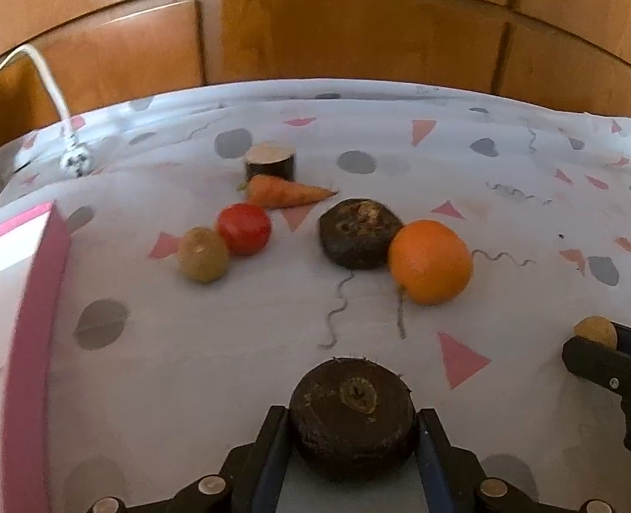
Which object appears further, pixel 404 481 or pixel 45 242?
pixel 45 242

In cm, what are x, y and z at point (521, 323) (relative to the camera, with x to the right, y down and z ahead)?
(10.4, 3.1, 16.1)

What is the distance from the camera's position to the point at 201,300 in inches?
6.60

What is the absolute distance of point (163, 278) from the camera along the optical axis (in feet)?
0.588

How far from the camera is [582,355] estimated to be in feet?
0.425

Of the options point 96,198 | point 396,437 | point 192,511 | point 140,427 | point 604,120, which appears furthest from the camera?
point 604,120

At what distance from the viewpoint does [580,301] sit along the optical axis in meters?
0.175

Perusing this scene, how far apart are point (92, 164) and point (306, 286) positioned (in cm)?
27.3

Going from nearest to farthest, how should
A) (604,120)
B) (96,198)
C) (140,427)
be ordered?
(140,427) → (96,198) → (604,120)

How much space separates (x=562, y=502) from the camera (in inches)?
3.48

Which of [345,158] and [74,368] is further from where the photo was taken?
[345,158]

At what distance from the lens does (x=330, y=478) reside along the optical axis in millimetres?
97

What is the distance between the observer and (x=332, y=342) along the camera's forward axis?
151 mm

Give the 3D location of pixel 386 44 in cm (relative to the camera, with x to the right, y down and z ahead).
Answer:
(8.0, -27.5, 40.1)

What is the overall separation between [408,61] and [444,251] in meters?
0.375

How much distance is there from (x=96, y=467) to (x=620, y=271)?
0.332m

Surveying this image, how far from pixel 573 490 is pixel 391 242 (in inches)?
5.70

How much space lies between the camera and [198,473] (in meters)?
0.104

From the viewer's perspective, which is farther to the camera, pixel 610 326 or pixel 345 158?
pixel 345 158

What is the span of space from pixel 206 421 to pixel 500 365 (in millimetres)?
126

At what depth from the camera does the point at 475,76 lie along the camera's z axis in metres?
0.438

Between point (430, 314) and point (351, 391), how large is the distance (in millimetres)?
75

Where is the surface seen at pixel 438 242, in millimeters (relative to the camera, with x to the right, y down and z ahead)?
(54, -7, 155)
